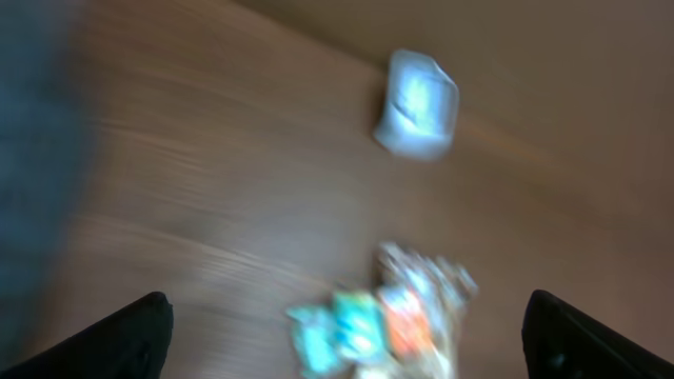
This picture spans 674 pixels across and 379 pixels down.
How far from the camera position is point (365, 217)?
523 millimetres

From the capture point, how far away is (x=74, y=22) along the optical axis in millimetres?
445

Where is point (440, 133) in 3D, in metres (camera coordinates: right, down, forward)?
(0.163, -0.091, 0.542)

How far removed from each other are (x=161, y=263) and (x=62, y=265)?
98mm

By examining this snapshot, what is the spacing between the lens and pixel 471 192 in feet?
2.011

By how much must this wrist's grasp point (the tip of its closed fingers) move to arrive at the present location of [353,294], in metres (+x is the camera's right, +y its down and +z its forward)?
(0.021, 0.102, 0.352)

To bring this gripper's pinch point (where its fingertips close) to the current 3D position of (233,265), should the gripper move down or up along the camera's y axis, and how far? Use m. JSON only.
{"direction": "down", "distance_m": 0.063}

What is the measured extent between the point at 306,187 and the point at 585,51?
0.456m

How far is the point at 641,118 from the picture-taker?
591mm

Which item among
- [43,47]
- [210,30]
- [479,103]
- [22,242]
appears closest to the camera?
[22,242]

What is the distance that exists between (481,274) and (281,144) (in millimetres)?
392

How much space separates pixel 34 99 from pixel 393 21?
491 mm

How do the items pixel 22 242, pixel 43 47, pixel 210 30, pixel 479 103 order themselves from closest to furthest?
pixel 22 242 < pixel 43 47 < pixel 210 30 < pixel 479 103

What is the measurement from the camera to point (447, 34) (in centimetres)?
52.7

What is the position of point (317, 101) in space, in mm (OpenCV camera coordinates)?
(-33, -142, 548)

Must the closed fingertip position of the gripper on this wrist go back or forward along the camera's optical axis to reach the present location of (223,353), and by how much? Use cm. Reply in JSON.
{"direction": "forward", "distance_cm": 31.1}

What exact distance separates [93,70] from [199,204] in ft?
0.731

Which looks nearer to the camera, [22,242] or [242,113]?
[22,242]

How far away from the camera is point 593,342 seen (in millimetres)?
63

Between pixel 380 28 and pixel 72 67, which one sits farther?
pixel 380 28

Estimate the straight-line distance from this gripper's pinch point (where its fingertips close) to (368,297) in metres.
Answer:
0.369

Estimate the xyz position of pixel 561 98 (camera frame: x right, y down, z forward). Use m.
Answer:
(0.390, -0.160, 0.590)

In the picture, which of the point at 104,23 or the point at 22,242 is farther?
the point at 104,23

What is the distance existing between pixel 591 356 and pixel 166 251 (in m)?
0.436

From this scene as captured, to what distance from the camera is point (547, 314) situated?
78 mm

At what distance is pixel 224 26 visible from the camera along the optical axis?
0.524 meters

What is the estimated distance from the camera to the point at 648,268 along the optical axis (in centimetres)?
73.5
